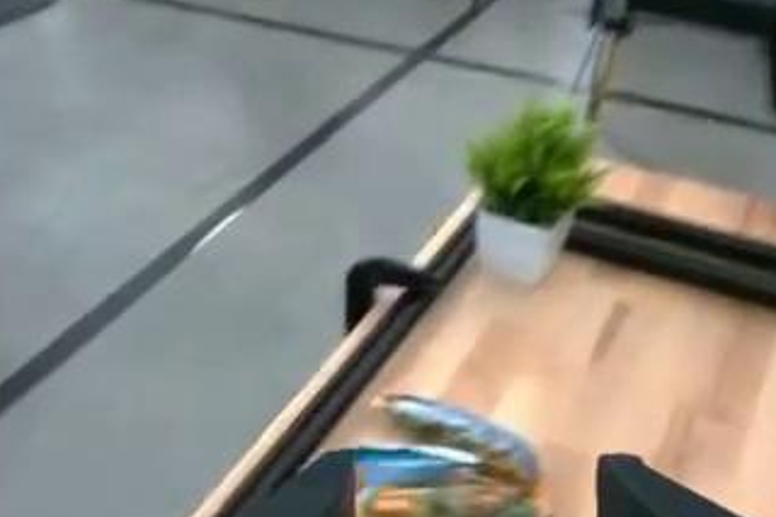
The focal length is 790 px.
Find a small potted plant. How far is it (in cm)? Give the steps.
Pixel: (534, 173)
Opposite edges: (527, 106), (545, 275)
Span in pixels = sqrt((545 - 527)**2 + (275 - 106)**2) = 170 px
True span ~ 14.3 cm
Distance from the camera = focal length * true span / span in pixels = 790 * 14.3 / 170 = 66.5 cm
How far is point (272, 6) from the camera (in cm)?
338.3
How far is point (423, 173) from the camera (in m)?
2.402
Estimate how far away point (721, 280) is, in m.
0.679
